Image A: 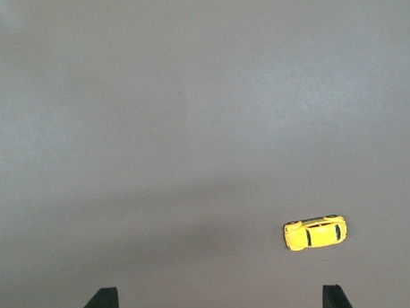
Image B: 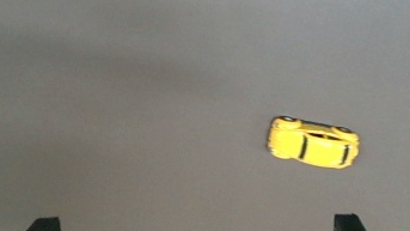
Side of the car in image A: right.
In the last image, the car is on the right.
